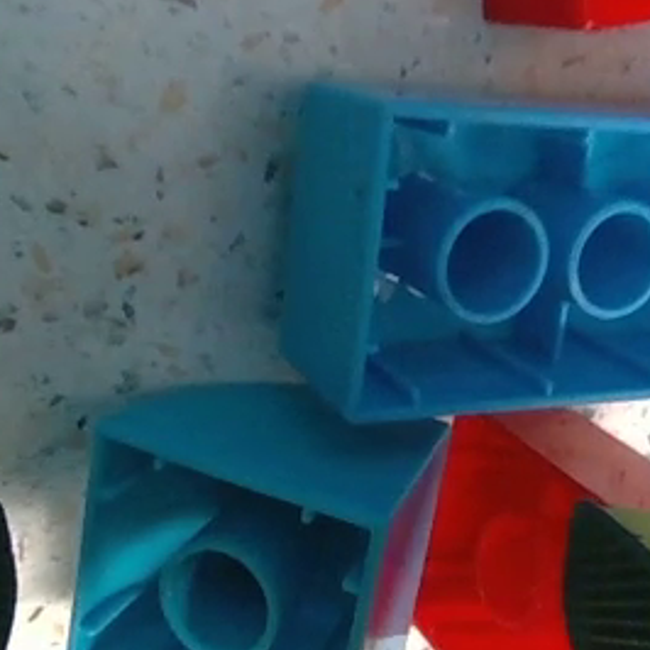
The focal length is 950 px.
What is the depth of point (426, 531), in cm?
11.5
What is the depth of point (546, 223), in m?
0.100
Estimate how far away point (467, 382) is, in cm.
9.8
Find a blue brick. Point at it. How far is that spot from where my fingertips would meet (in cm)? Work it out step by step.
Where the fingertips would meet: at (289, 553), depth ≈ 9.3 cm
Blue brick: at (497, 255), depth ≈ 9.8 cm
Forward = object depth - fingertip depth = 9.8 - 9.3 = 0.5 cm
Right of the fingertips ≈ 2.2 cm
Down from the fingertips ≈ -2.9 cm
Distance = √(forward² + right² + down²) = √(0.5² + 2.2² + (-2.9)²) = 3.7 cm
